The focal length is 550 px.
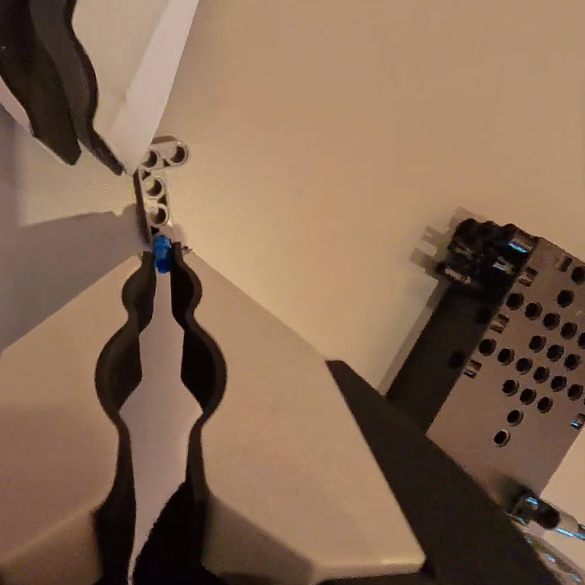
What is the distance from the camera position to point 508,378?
0.20m

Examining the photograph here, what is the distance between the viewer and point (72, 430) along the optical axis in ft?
0.24

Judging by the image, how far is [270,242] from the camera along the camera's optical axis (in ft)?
0.58

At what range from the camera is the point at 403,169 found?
19.1 centimetres

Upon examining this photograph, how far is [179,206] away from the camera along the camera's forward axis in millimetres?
163

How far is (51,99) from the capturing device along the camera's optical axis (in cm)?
12.2

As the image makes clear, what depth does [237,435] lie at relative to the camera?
0.08 meters

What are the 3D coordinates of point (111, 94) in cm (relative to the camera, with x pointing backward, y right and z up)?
(-10.9, -3.8, 4.1)

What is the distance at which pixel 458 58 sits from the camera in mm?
189
